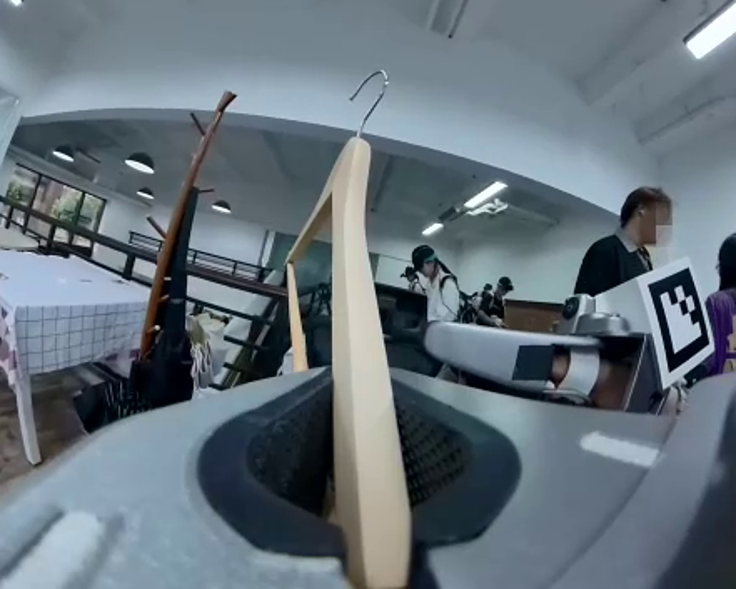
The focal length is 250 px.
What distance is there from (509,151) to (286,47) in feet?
6.66

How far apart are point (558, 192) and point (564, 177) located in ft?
0.54

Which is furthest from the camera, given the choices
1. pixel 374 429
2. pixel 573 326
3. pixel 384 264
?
pixel 384 264

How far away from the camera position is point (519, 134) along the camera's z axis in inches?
63.52

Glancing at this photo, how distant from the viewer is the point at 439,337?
0.16 meters

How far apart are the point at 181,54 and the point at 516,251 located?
575.2 cm

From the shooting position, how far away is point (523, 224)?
13.924 ft

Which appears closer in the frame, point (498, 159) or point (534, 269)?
point (498, 159)

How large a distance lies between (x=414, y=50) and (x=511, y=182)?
1366 mm

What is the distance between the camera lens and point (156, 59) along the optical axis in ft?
4.11

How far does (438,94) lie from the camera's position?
5.043 ft

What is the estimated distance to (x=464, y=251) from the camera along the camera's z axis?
530.3 cm

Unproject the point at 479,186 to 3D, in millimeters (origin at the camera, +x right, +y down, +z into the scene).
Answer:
(1913, -1756, 3810)

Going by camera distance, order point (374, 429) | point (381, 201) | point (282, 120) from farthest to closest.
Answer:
point (381, 201), point (282, 120), point (374, 429)

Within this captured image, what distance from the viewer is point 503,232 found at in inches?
186.16

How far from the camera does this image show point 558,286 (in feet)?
11.51

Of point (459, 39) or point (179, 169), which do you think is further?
point (179, 169)

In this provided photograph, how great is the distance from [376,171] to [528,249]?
3124mm

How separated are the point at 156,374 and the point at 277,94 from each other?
1931 mm

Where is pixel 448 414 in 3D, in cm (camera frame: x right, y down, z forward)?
(2.4, 3.7, 7.4)

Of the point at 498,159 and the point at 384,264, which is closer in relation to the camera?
the point at 498,159

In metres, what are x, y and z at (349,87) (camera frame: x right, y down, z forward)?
(-0.111, -1.530, 1.482)

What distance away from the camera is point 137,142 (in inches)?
130.78
